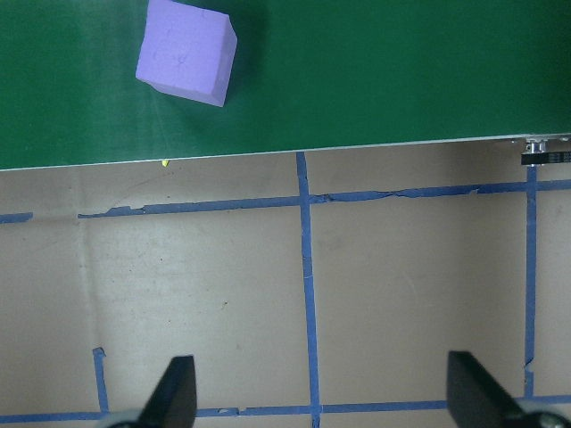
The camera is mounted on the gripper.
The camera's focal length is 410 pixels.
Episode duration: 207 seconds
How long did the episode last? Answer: 207 seconds
Find out if the purple block @ column 186, row 52 is farther than 20 inches from the camera
Answer in JSON. Answer: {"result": false}
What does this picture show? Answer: A purple block sits on a dark green surface beside a beige area marked with strips of blue tape, with dark gripper fingers at the bottom edge.
What's the camera's distance to point column 115, row 92? Give it in inches. Answer in JSON. Answer: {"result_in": 14.5}
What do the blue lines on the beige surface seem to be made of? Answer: They seem to be made of adhesive tape.
